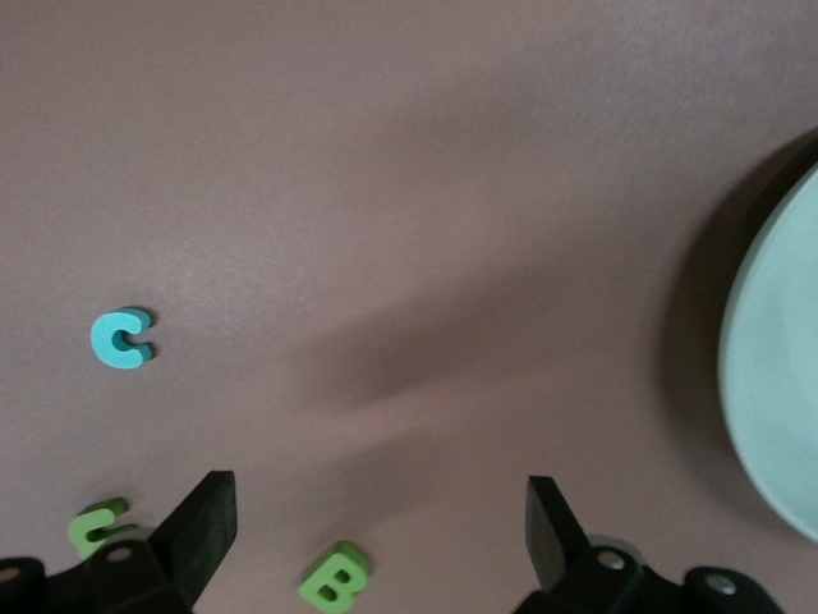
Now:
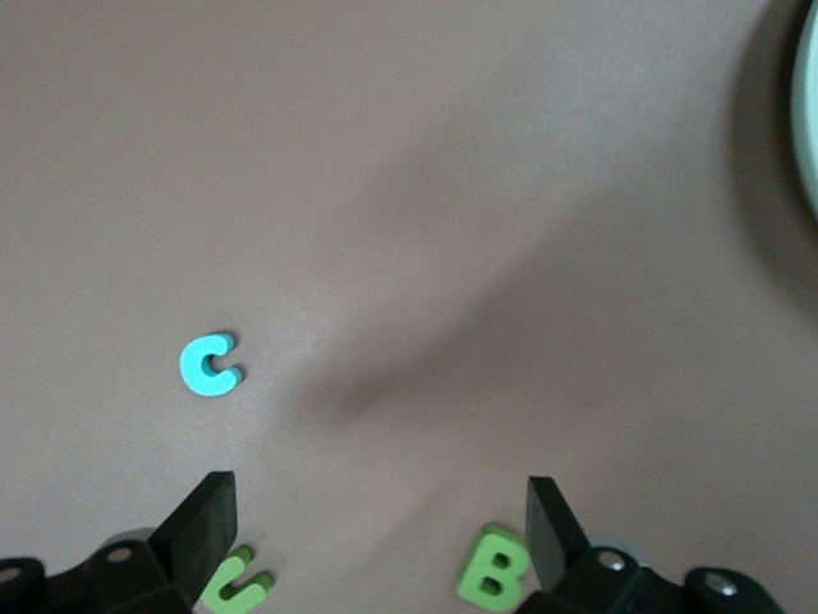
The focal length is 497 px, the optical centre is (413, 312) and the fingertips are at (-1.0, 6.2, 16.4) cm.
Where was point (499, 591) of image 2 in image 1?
[334, 598]
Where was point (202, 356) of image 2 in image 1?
[114, 330]
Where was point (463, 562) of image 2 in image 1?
[309, 569]
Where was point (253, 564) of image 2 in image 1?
[124, 517]
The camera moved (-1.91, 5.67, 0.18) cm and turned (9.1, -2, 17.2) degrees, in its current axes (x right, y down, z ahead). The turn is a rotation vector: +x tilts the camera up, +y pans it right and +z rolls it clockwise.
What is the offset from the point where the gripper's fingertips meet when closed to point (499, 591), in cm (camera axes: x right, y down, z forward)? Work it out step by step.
Match in image 1: (334, 598)
Lens distortion: small
With the camera's turn undone = (334, 598) rotated by (-9.1, 2, -17.2) degrees = (454, 723)
Shift in y = 723 - 591 = 132 px
Pixels from centre = 723 - 312 = 411 px
Depth = (focal length × move down - pixels from centre × move ahead) / shift = (497 × 5.67 - 411 × 0.18) / 132 = (2817.99 - 73.98) / 132 = 2744.01 / 132 = 20.8 cm
Right of the camera = (x - centre x) × depth / focal length = (499 - 413) × 20.8 / 497 = 3.6 cm
Down from the camera = (y - centre y) × depth / focal length = (591 - 312) × 20.8 / 497 = 11.7 cm
From the fingertips = (right, down, depth) - fingertips = (3.6, 11.7, 20.8) - (-1.0, 6.2, 16.4) = (4.6, 5.5, 4.4) cm
Between the fingers? no
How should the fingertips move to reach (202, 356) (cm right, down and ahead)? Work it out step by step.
Match in image 1: (114, 330)
Lens distortion: small
With the camera's turn undone = (114, 330) rotated by (-9.1, 2, -17.2) degrees = (158, 495)
Shift in y = 495 - 356 = 139 px
Pixels from centre = 495 - 312 = 183 px
Depth = (focal length × move down - pixels from centre × move ahead) / shift = (497 × 5.67 - 183 × 0.18) / 139 = (2817.99 - 32.94) / 139 = 2785.05 / 139 = 20.0 cm
Right of the camera = (x - centre x) × depth / focal length = (202 - 413) × 20.0 / 497 = -8.5 cm
Down from the camera = (y - centre y) × depth / focal length = (356 - 312) × 20.0 / 497 = 1.8 cm
From the fingertips = (right, down, depth) - fingertips = (-8.5, 1.8, 20.0) - (-1.0, 6.2, 16.4) = (-7.5, -4.4, 3.6) cm
Between the fingers? no
